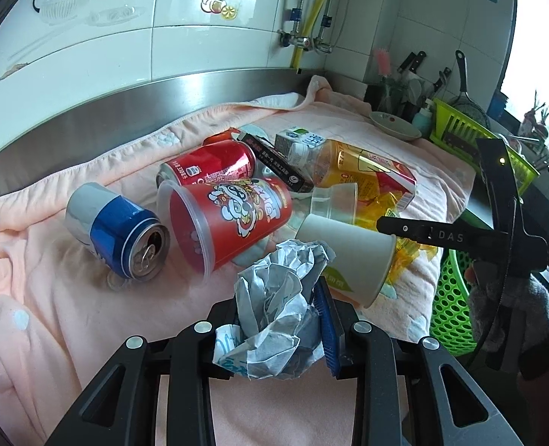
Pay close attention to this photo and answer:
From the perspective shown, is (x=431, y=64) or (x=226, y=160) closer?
(x=226, y=160)

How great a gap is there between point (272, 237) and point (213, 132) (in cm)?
25.8

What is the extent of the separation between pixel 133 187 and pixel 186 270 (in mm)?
161

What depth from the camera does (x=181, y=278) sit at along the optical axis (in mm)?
197

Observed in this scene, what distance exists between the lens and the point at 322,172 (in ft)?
0.863

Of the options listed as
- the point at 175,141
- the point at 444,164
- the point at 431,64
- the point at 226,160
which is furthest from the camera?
the point at 431,64

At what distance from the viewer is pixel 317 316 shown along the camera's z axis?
0.092 metres

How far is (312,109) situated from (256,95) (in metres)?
0.174

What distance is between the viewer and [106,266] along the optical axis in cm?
18.5

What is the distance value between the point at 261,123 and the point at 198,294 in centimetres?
41.3

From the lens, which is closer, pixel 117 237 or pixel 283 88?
pixel 117 237

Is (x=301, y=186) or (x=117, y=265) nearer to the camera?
(x=117, y=265)

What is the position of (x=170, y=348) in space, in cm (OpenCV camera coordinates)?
(-3.8, 4.5, 6.9)

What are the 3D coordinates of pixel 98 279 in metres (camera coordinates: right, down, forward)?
(-0.172, 0.054, 0.174)

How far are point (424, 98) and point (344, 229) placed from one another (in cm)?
80.5

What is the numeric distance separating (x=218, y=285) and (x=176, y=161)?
0.131 metres

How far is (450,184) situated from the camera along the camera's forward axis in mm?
430

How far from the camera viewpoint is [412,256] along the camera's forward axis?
0.214 m

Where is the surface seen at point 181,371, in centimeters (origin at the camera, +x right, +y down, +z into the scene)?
(-2.8, 4.4, 5.5)

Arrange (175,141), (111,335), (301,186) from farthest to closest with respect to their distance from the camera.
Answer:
(175,141)
(301,186)
(111,335)

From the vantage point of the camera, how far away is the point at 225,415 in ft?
0.389

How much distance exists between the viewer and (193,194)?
0.162m

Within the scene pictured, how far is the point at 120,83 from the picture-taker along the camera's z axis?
278 mm
